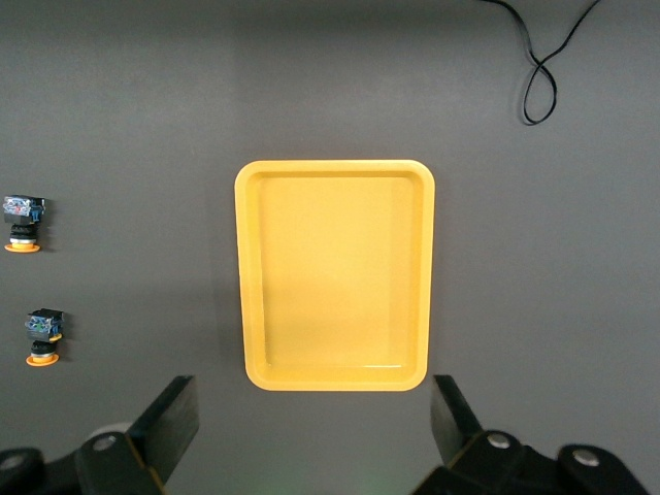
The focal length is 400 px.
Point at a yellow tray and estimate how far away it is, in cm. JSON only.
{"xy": [335, 232], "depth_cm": 56.7}
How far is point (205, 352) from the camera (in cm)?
61.2
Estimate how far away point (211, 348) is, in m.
0.610
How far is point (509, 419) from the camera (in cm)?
62.1
